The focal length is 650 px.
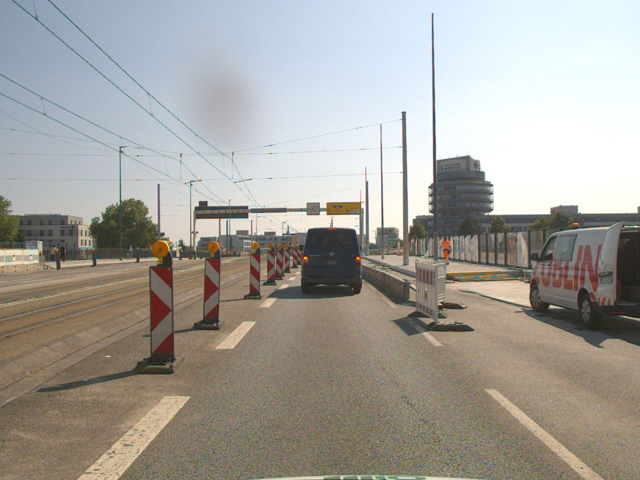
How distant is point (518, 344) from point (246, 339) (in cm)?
430

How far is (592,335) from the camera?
35.8 ft

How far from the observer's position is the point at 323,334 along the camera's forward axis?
1092 centimetres

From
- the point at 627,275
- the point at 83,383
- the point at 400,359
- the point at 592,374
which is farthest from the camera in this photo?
the point at 627,275

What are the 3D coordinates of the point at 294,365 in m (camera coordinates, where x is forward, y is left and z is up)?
(8.12, 0.32, -1.50)

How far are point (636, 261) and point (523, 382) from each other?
8174 mm

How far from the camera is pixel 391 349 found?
30.8 feet

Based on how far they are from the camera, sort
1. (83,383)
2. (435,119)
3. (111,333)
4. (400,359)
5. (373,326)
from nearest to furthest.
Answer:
(83,383), (400,359), (111,333), (373,326), (435,119)

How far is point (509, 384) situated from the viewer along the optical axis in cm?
710

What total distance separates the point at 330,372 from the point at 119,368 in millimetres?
2557

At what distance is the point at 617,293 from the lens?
12566 millimetres

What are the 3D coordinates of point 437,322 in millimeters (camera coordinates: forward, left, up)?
(11699, -2146, -1431)

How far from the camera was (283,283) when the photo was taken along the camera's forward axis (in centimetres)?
2499

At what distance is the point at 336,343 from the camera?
32.6ft

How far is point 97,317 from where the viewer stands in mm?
11884

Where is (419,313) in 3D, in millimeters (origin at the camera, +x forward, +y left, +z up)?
(13655, -2112, -1481)

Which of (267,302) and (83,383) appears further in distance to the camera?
(267,302)

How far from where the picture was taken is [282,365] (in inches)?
319

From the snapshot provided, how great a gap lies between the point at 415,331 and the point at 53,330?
19.4ft

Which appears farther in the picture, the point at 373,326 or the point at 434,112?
the point at 434,112

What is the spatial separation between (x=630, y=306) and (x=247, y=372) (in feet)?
26.1

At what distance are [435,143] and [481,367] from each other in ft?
80.1

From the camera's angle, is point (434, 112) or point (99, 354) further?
point (434, 112)
